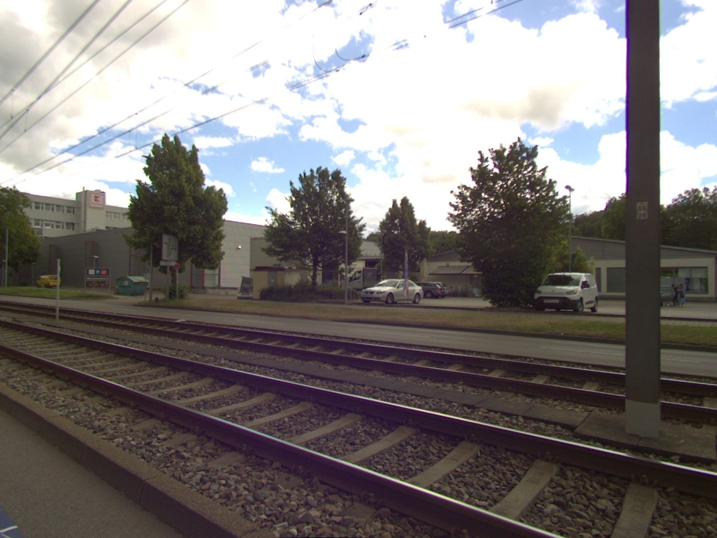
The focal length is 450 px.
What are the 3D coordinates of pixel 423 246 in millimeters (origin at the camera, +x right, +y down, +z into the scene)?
(6606, -2299, 46899)

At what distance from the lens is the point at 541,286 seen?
2193 centimetres

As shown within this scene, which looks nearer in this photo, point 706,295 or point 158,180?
point 158,180

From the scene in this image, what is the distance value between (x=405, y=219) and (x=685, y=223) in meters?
59.6

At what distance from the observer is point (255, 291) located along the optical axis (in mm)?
34818

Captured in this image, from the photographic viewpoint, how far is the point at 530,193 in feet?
72.0

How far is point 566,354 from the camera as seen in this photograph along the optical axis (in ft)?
31.6

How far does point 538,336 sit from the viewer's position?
47.2ft

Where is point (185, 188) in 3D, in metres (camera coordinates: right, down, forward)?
(-11.68, -5.25, 29.45)

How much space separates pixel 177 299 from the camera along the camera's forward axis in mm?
31565

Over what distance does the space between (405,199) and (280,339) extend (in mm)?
37834

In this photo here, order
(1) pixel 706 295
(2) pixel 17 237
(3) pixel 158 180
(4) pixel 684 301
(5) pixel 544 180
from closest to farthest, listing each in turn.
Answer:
(5) pixel 544 180 < (3) pixel 158 180 < (4) pixel 684 301 < (1) pixel 706 295 < (2) pixel 17 237

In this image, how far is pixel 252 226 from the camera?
62.3 metres

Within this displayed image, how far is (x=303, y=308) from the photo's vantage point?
23304mm

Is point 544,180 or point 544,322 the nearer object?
point 544,322

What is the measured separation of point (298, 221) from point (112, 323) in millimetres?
14919

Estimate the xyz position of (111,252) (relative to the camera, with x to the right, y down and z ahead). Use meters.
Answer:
(-39.52, -2.60, 68.85)

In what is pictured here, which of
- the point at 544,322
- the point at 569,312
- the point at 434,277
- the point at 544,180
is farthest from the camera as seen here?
the point at 434,277

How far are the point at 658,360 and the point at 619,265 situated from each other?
38769 mm

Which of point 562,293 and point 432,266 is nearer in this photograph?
point 562,293

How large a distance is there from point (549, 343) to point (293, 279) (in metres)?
24.8

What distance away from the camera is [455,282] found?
48.7 m

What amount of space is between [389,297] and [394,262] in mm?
20494
